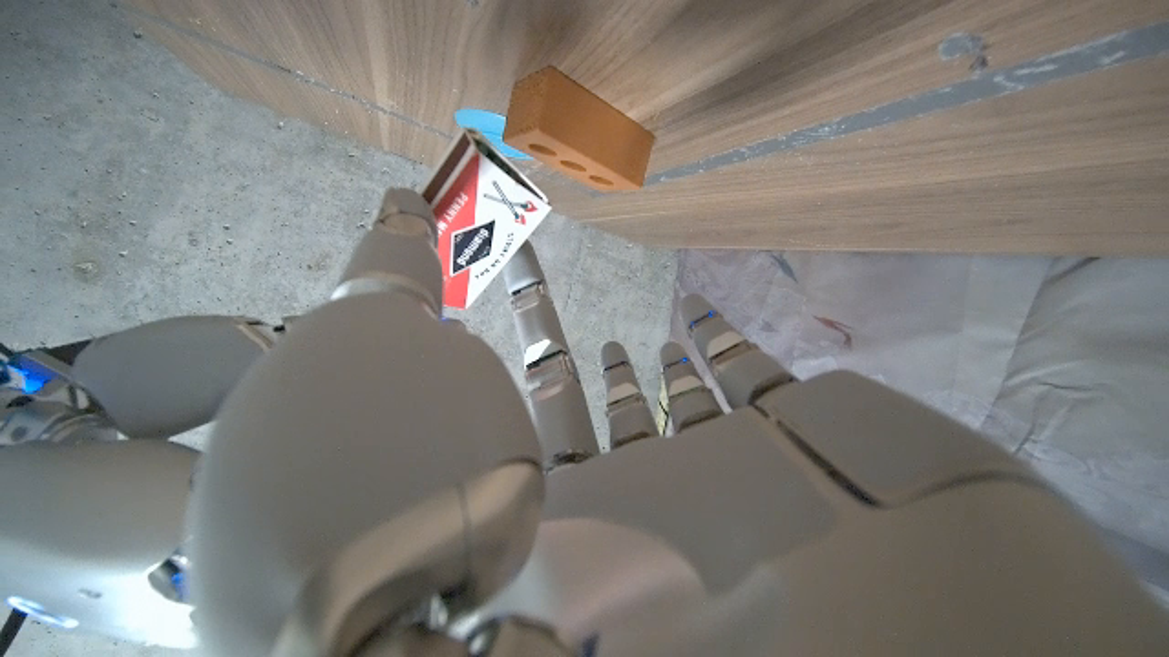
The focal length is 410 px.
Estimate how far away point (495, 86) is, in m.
0.30
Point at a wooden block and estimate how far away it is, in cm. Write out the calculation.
Pixel: (567, 128)
Endpoints: (512, 95), (645, 167)
Size in the image = sqrt((645 - 512)^2 + (167 - 95)^2) = 151 px
True size: about 10.7 cm
Depth = focal length * true size / size in the image = 410 * 10.7 / 151 = 29.1 cm
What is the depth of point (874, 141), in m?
0.24
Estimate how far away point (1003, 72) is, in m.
0.16
